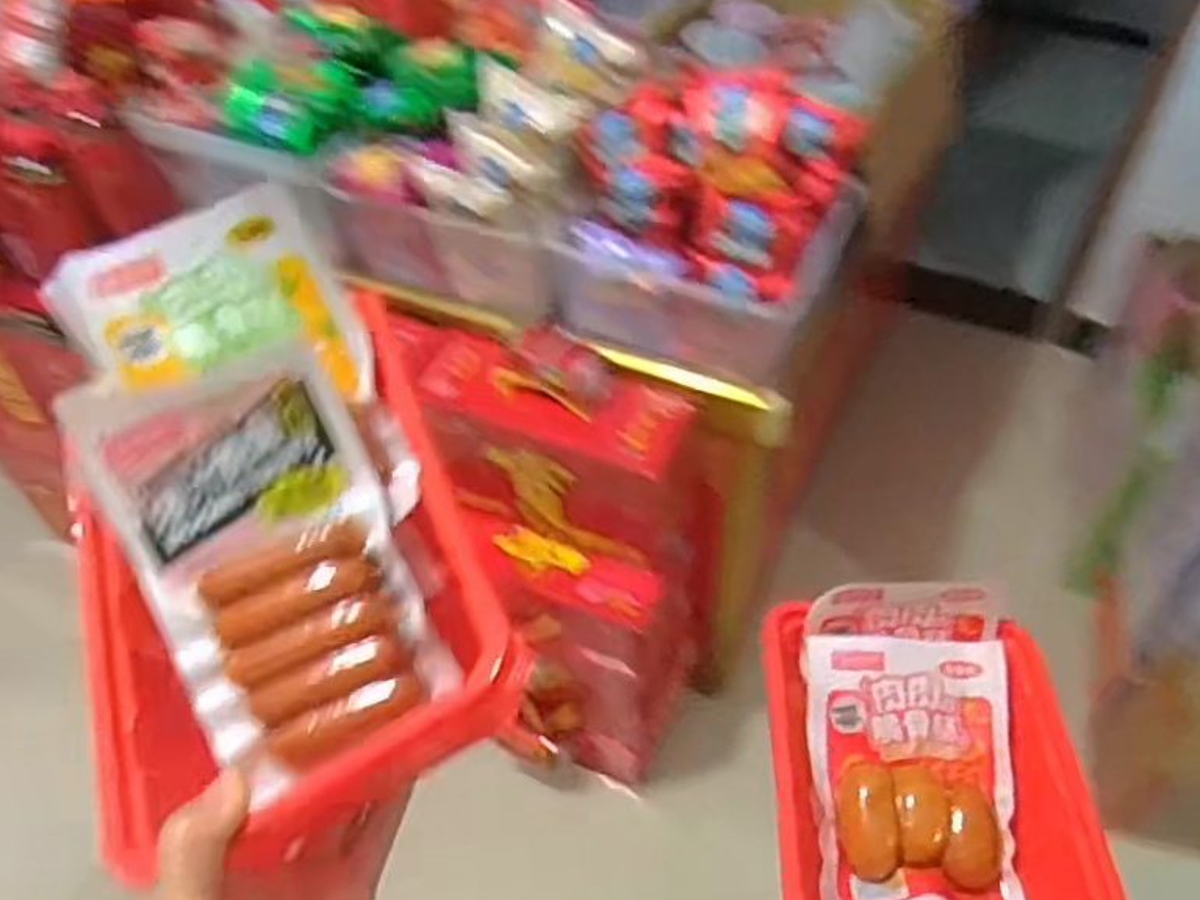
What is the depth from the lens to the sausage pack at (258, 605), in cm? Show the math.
Edges: (86, 384), (289, 790)
Real size across the line of sight ~ 17.3 cm
Size in pixels = sqrt((289 - 86)**2 + (790 - 384)**2) = 454 px
Focal length ~ 940 px
Distance = focal length * real size / size in pixels = 940 * 17.3 / 454 = 35.8 cm
